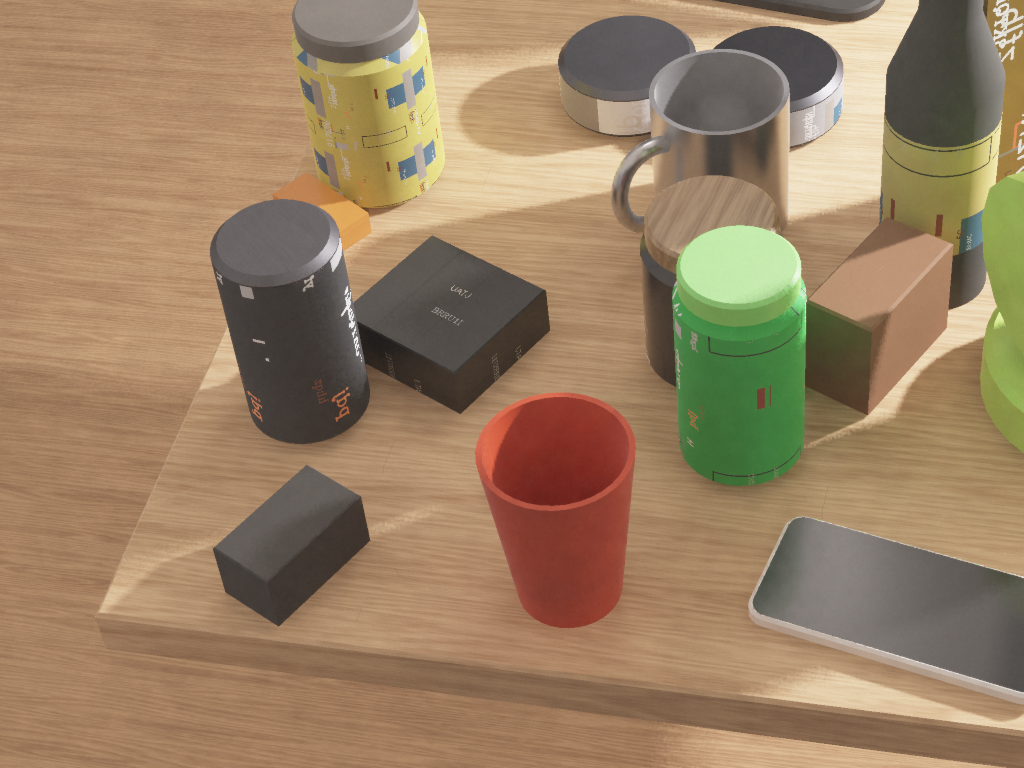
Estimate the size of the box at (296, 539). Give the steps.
Physical size ≈ 7.8 cm
Endpoints: (235, 597), (349, 490)
Apparent size = √((349 − 235)² + (597 − 490)²) = 156 px
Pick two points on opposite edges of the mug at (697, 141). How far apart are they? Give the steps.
Physical size ≈ 7.9 cm
Endpoints: (646, 141), (788, 141)
Apparent size = 788 − 646 = 142 px
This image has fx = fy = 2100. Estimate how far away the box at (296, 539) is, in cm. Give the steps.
Depth = focal length × physical size ÷ apparent size = 2100 × 7.8 ÷ 156 = 105.0 cm
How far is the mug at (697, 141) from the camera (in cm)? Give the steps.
Depth = focal length × physical size ÷ apparent size = 2100 × 7.9 ÷ 142 = 116.8 cm
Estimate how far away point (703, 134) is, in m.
1.133
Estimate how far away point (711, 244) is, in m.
1.012
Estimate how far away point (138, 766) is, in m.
2.055
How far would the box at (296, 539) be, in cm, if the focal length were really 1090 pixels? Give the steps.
Depth = focal length × physical size ÷ apparent size = 1090 × 7.8 ÷ 156 = 54.5 cm
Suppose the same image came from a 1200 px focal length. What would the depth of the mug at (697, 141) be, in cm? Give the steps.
Depth = focal length × physical size ÷ apparent size = 1200 × 7.9 ÷ 142 = 66.8 cm
